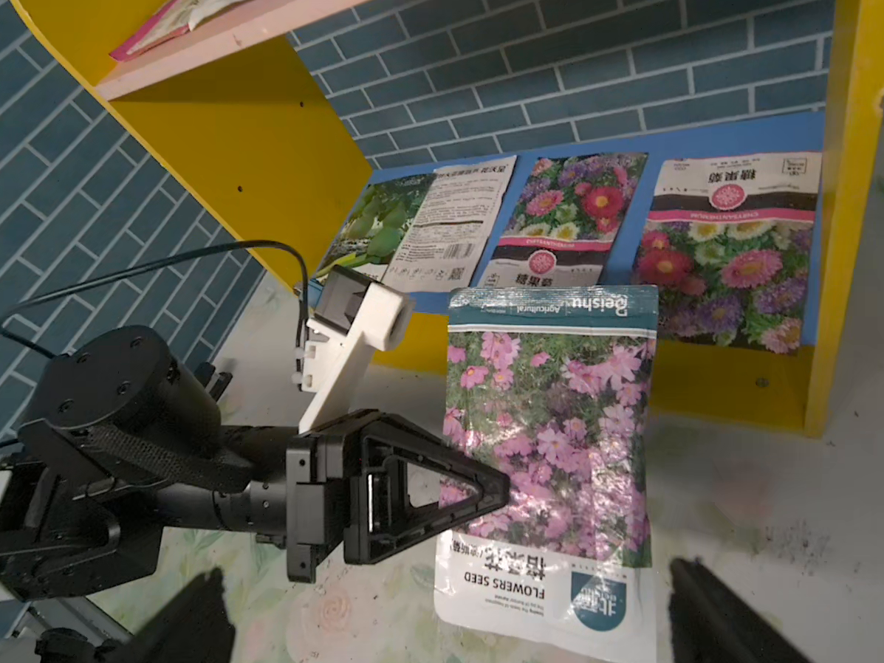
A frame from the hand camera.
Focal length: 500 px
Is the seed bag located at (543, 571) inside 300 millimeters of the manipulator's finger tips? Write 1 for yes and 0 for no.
1

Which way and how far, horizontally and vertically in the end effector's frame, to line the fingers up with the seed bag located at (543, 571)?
54 millimeters right / 140 millimeters down

